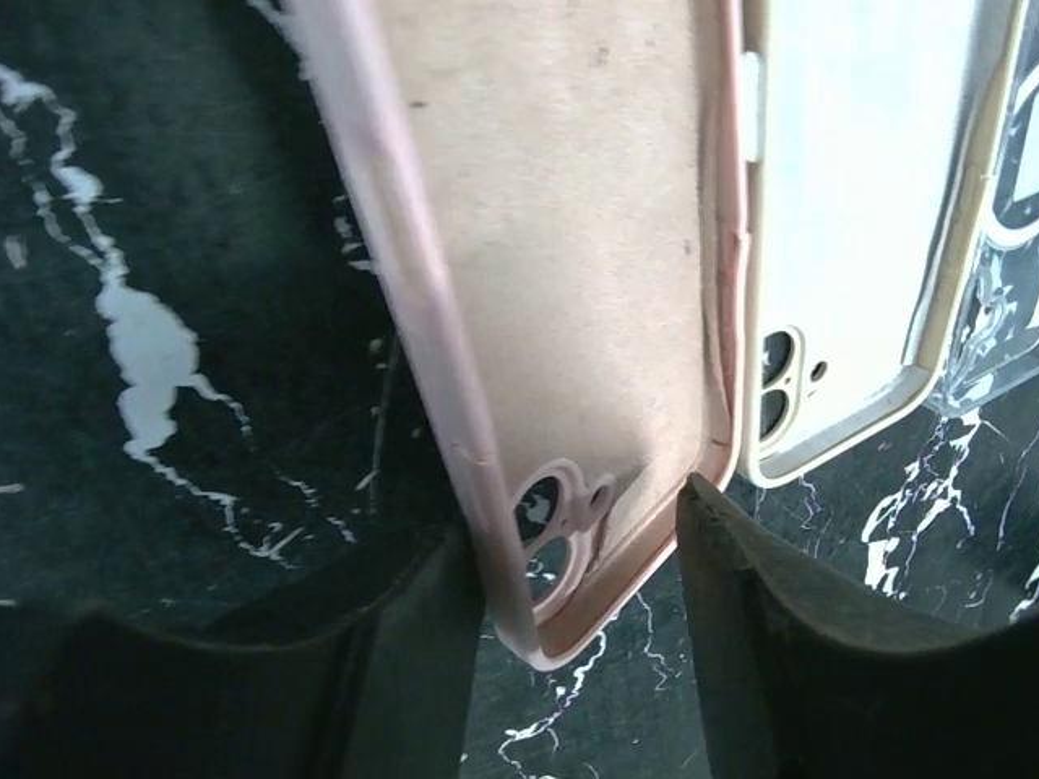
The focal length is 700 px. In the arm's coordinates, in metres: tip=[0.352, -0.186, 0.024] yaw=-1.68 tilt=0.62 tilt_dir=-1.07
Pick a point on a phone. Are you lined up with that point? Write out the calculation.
Phone: pixel (530, 120)
Where the gripper would land, going straight down: (580, 479)
Gap right in the image: about -0.012 m
Gap up in the image: about 0.074 m
Image right, in the arm's axes = (cos(yaw), sin(yaw)) = (cos(-1.68), sin(-1.68)) = (-0.109, -0.994)
Image up, in the arm's axes = (-sin(yaw), cos(yaw)) = (0.994, -0.109)
Move = gap right * image right + gap up * image up = -0.012 * (-0.109, -0.994) + 0.074 * (0.994, -0.109) = (0.075, 0.004) m
Target = tip + move = (0.352, -0.186) + (0.075, 0.004) = (0.427, -0.182) m
Length of the move = sqrt(0.075^2 + 0.004^2) = 0.075 m
Lined up (within 0.02 m)? 0.075 >= 0.02, so no
